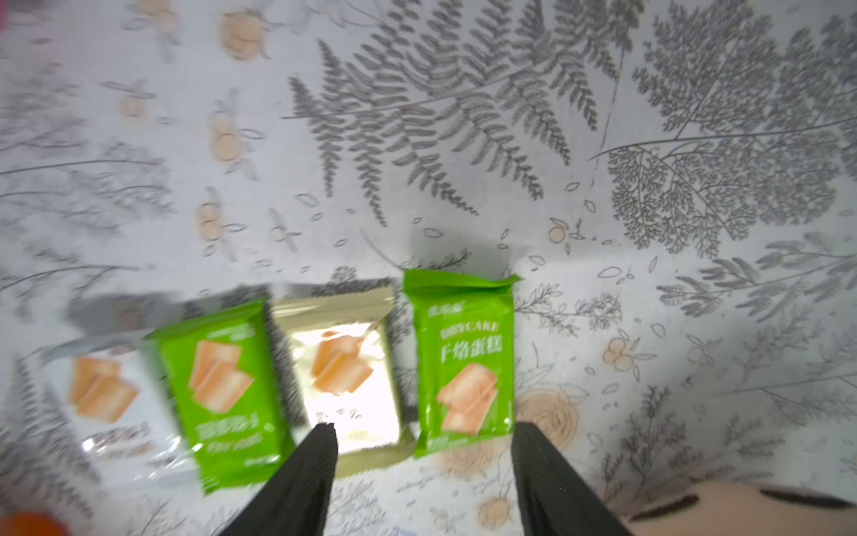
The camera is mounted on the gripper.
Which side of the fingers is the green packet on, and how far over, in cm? 1.7 cm to the right, more or less.
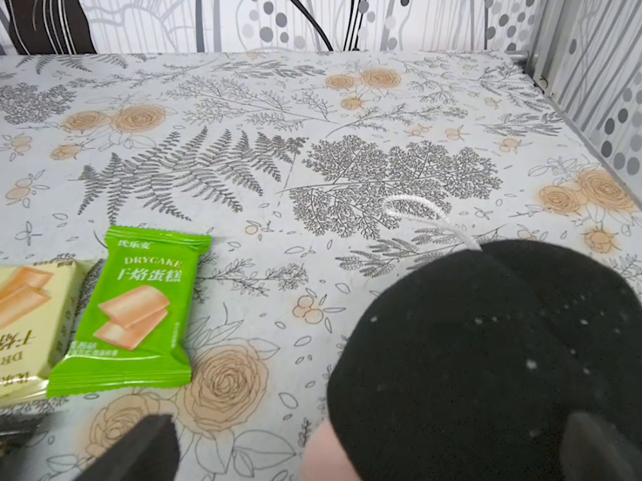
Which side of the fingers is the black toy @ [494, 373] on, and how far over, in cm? 2.9 cm to the right, more or less.
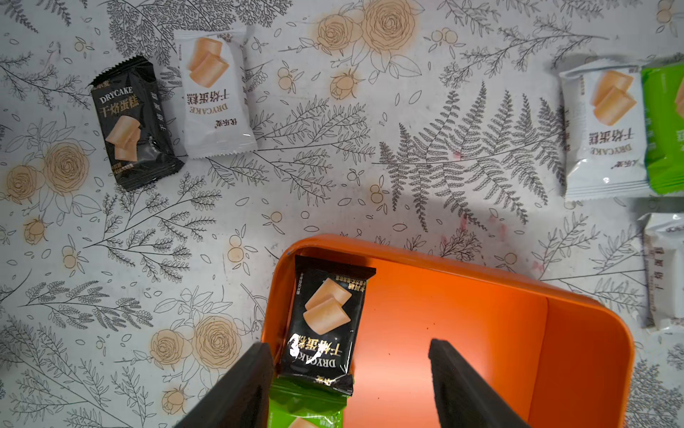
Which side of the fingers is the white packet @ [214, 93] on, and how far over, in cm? 9.5 cm to the left, more or less.
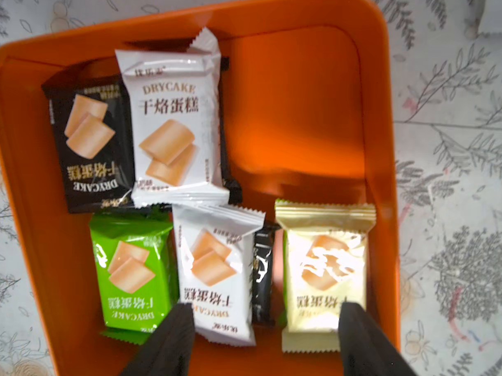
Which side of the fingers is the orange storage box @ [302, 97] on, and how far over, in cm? 2.1 cm to the right, more or less.
